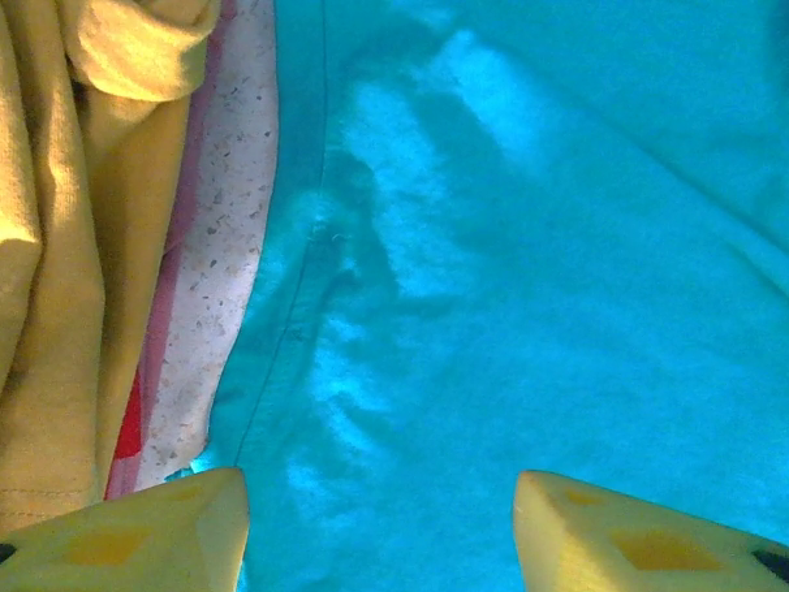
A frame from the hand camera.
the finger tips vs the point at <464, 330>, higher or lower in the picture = lower
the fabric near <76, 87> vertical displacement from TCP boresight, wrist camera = up 2.6 inches
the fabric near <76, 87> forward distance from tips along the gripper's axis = 2.5 inches
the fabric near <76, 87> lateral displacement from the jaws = left 2.9 inches
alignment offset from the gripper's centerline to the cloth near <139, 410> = left 3.1 inches and down 1.2 inches
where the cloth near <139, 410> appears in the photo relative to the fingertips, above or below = above
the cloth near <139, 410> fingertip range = 4.1 inches
